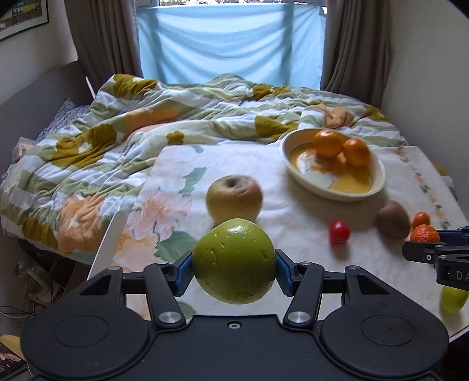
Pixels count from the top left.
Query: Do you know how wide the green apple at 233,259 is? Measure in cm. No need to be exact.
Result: About 5 cm, judging by the image.
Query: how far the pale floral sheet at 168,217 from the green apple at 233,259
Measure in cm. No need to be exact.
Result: Just about 22 cm.
